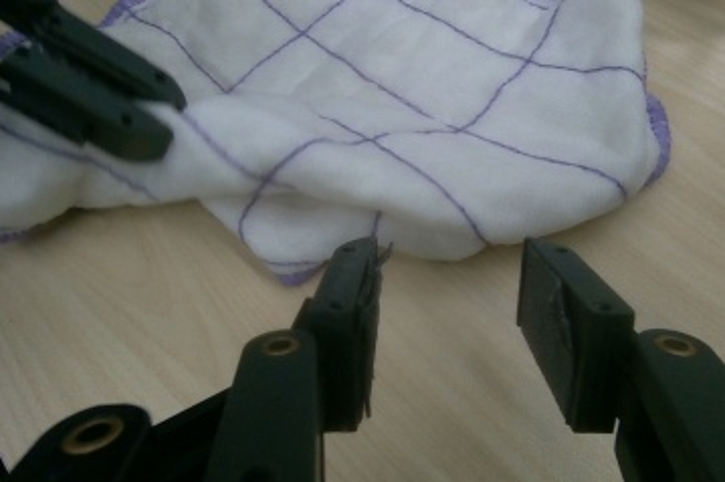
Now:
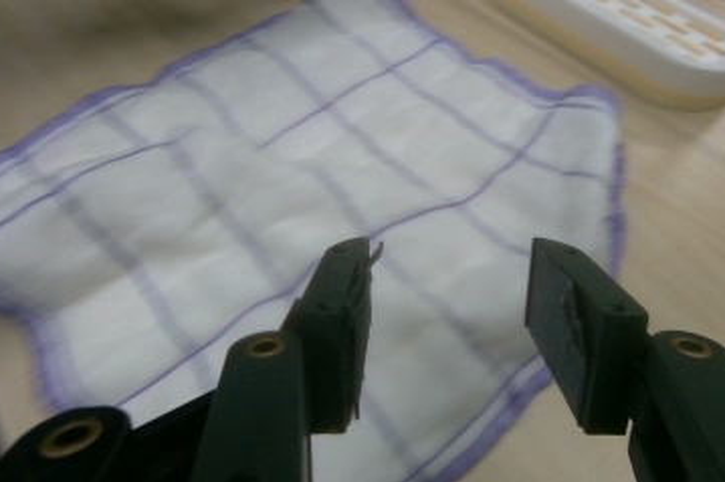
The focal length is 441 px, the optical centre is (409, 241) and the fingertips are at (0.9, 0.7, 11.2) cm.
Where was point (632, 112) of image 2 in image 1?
[651, 3]
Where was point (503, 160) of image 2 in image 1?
[510, 69]
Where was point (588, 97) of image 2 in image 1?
out of view
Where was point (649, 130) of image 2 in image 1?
[672, 23]
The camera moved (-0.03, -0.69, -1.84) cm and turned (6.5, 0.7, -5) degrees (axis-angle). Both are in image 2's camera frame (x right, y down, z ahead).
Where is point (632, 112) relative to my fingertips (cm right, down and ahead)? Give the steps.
In image 1: (651, 3)
Lens distortion: small
Without the rotation = (651, 3) rotated by (-6.5, -0.7, 5) degrees = (649, 85)
Shift in y = 85 - 112 = -27 px
Pixels from centre = 85 - 241 = -156 px
Depth = (focal length × move down - pixels from centre × move ahead) / shift = (441 × (-0.69) - (-156) × (-1.84)) / (-27) = (-304.29 - 287.04) / (-27) = -591.33 / (-27) = 21.9 cm
Right of the camera ≈ 11.2 cm
Down from the camera ≈ -6.5 cm
Offset = (right, down, depth) - fingertips = (11.2, -6.5, 21.9) - (0.9, 0.7, 11.2) = (10.3, -7.2, 10.7) cm
Between the fingers? no
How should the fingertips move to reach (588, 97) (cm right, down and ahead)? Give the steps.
In image 1: out of view, so can't triangulate
Depth ≈ 23.4 cm
Right of the camera = (x - centre x) × depth / focal length = (588 - 409) × 23.4 / 441 = 9.5 cm
Down from the camera = (y - centre y) × depth / focal length = (97 - 241) × 23.4 / 441 = -7.6 cm
Offset = (right, down, depth) - fingertips = (9.5, -7.6, 23.4) - (0.9, 0.7, 11.2) = (8.6, -8.3, 12.2) cm
Between the fingers? no
